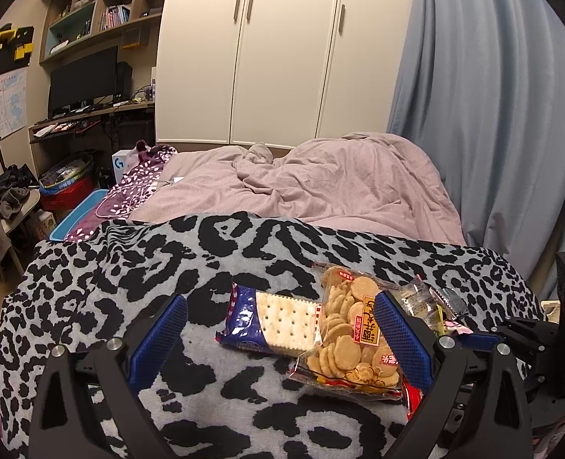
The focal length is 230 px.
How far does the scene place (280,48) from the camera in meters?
0.872

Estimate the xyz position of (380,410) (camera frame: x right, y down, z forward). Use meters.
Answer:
(0.074, 0.138, 0.125)

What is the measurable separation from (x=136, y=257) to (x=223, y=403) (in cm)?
17.3

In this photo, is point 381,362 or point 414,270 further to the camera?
point 414,270

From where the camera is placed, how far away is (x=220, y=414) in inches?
4.56

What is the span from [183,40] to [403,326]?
1.352 m

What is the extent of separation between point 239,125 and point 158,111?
483 millimetres

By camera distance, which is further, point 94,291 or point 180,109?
point 180,109

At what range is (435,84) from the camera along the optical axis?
77.7 cm

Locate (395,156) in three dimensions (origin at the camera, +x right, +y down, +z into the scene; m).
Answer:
(0.486, -0.310, 0.880)

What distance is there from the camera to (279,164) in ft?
3.297

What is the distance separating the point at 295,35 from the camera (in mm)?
831

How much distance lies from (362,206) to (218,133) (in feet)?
2.815

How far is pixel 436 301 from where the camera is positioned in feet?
0.594

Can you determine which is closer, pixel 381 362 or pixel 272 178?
pixel 381 362

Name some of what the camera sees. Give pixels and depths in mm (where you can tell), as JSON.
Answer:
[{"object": "blue curtain", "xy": [490, 91]}, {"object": "leopard-print blanket", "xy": [130, 273], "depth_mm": 195}, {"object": "monitor", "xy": [83, 78]}, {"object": "blue cracker pack", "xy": [266, 322], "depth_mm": 161}, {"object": "pink duvet", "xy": [319, 182], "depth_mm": 771}]

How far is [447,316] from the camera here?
16.6 cm

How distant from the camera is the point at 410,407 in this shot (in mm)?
121
